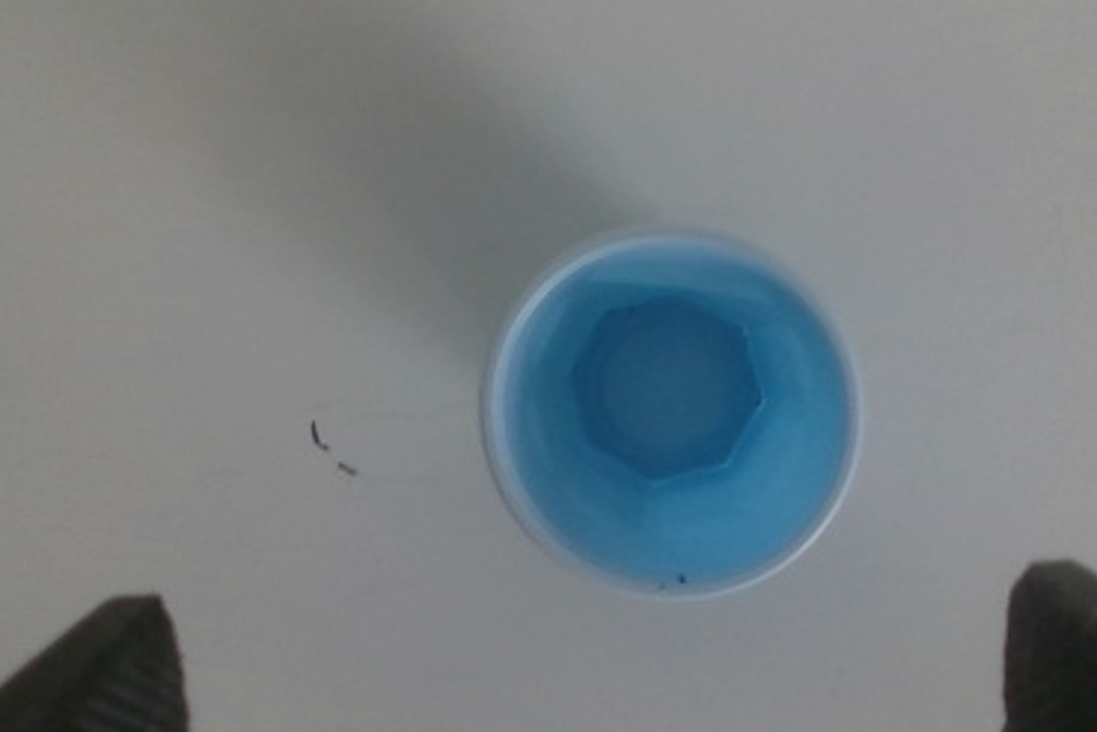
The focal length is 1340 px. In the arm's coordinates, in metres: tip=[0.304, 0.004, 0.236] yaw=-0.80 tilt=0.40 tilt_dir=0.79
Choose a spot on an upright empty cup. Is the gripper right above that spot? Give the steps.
Upright empty cup: pixel (670, 415)
Going straight down, the gripper lands at: (597, 492)
Error right in the picture ~ 0.019 m
Error up in the picture ~ 0.018 m
Picture right, in the arm's axes = (cos(yaw), sin(yaw)) = (cos(-0.80), sin(-0.80)) = (0.697, -0.717)
Picture up, in the arm's axes = (-sin(yaw), cos(yaw)) = (0.717, 0.697)
Move = error right * picture right + error up * picture up = 0.019 * (0.697, -0.717) + 0.018 * (0.717, 0.697) = (0.026, -0.001) m
New position = tip + move = (0.304, 0.004) + (0.026, -0.001) = (0.330, 0.003) m
Length of the move = sqrt(0.026**2 + (-0.001)**2) = 0.026 m
Lined up (within 0.02 m)? 0.026 >= 0.02, so no
